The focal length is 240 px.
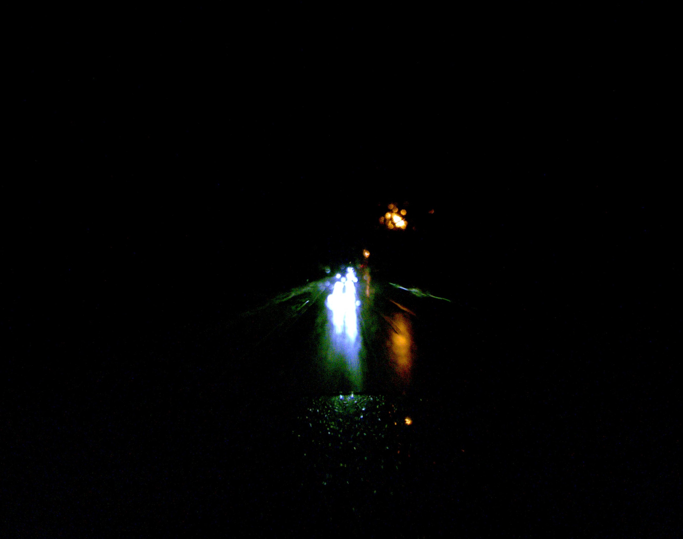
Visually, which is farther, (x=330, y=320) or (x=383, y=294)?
(x=383, y=294)

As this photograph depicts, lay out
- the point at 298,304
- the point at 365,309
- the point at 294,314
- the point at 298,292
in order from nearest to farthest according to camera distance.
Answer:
the point at 294,314, the point at 365,309, the point at 298,304, the point at 298,292

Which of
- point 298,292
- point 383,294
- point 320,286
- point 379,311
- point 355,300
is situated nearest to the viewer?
point 379,311

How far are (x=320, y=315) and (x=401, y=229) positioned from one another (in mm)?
23822

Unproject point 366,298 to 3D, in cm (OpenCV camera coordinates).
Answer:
(140, 152, 1406)

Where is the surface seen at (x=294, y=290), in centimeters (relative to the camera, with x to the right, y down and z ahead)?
(-411, 155, 2046)

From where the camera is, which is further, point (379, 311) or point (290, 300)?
point (290, 300)

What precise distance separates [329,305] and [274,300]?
358 cm

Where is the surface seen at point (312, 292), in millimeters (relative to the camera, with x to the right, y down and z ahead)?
(-2326, 1560, 18436)

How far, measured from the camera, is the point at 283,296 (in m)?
15.7

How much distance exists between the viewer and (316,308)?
10824 mm

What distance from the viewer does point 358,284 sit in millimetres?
25575

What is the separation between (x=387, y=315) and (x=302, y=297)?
8.33 m

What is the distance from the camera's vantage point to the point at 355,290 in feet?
61.2

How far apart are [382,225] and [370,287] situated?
2116 centimetres

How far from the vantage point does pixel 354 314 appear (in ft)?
29.9

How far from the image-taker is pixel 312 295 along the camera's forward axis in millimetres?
16788

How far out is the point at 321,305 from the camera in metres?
11.9

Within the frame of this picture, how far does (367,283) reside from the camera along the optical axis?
26401 mm

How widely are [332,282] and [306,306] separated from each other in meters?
19.4

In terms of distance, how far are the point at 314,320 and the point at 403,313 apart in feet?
11.0

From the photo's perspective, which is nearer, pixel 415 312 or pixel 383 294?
pixel 415 312

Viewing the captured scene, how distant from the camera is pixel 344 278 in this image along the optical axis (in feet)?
109
